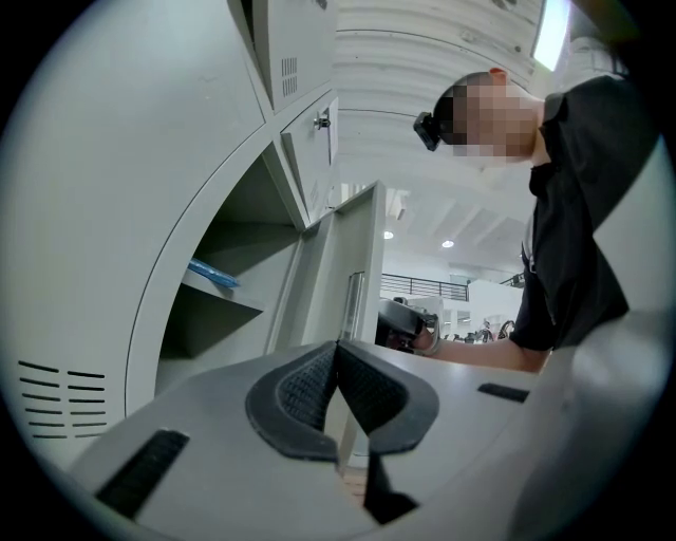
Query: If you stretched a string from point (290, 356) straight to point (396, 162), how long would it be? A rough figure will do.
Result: about 208 centimeters
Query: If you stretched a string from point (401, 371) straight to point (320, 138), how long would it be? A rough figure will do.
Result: about 51 centimeters
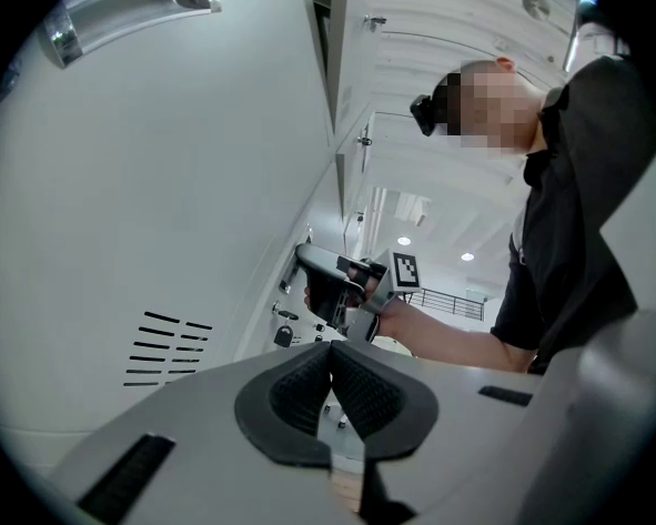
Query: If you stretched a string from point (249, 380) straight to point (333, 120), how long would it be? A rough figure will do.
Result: about 36 centimeters
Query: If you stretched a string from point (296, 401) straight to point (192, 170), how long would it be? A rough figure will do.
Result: about 15 centimeters
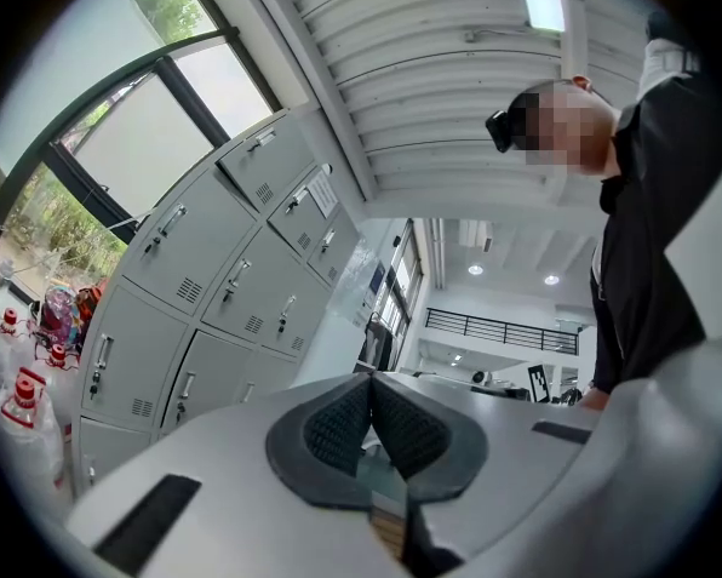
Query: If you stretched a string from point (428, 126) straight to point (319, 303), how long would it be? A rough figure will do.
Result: about 176 centimeters
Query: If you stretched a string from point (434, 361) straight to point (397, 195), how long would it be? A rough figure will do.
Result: about 487 centimeters
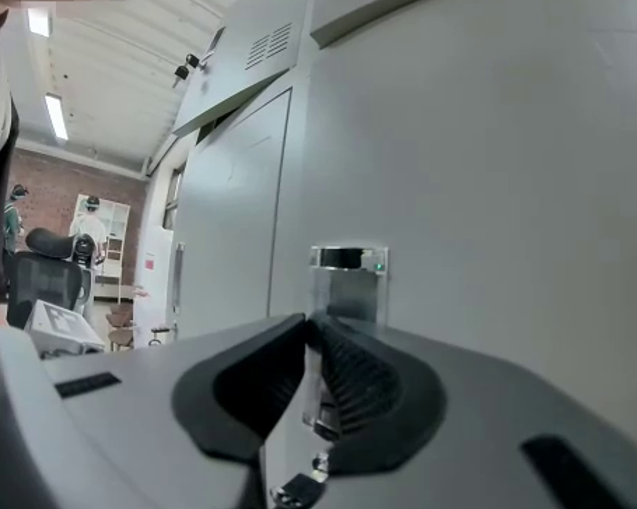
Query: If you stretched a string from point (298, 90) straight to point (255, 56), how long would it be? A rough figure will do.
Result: about 14 centimeters
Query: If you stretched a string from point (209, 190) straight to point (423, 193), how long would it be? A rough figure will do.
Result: about 25 centimeters
